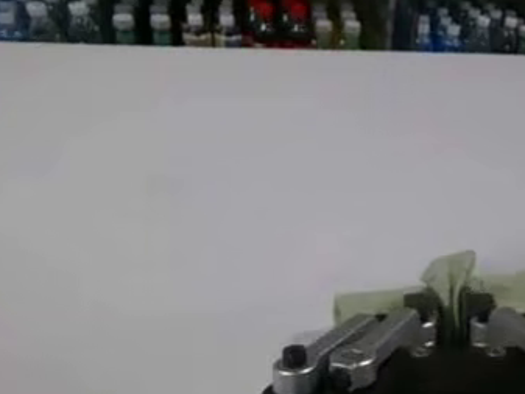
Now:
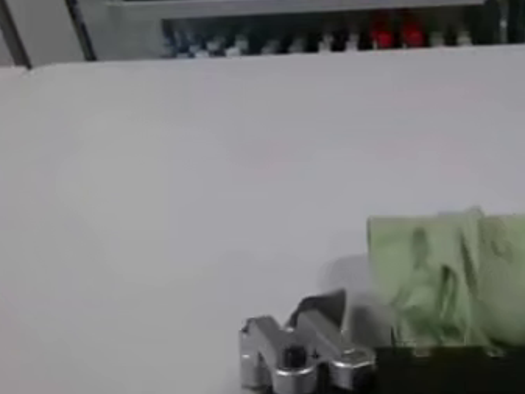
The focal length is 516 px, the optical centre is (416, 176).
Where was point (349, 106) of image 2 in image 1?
[269, 123]
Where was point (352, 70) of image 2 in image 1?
[263, 74]
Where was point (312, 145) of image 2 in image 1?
[236, 175]
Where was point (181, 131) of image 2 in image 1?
[66, 151]
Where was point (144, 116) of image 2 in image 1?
[7, 126]
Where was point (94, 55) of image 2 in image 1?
out of view
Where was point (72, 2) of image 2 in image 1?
out of view
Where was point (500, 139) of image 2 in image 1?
[435, 170]
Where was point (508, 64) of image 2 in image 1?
[425, 76]
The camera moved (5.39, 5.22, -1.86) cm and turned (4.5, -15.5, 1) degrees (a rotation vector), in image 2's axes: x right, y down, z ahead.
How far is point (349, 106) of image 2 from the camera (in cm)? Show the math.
Same point in image 1: (269, 123)
Lens distortion: small
Corrected for the turn = (269, 123) rotated by (-4.5, 15.5, -1) degrees = (412, 166)
Shift in x = 412 - 349 = 63 px
Pixels from centre = 412 - 416 = -4 px
Depth = (focal length · move right - pixels from centre · move ahead) / shift = (516 · 5.39 - (-4) · (-1.86)) / 63 = (2781.24 - 7.44) / 63 = 2773.8 / 63 = 44.0 cm
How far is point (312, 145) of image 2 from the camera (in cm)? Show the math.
Same point in image 1: (236, 175)
Lens distortion: small
Corrected for the turn = (236, 175) rotated by (-4.5, 15.5, -1) degrees = (382, 217)
Shift in y = 217 - 145 = 72 px
Pixels from centre = 217 - 176 = 41 px
Depth = (focal length · move down - pixels from centre · move ahead) / shift = (516 · 5.22 - 41 · (-1.86)) / 72 = (2693.52 - (-76.26)) / 72 = 2769.78 / 72 = 38.5 cm
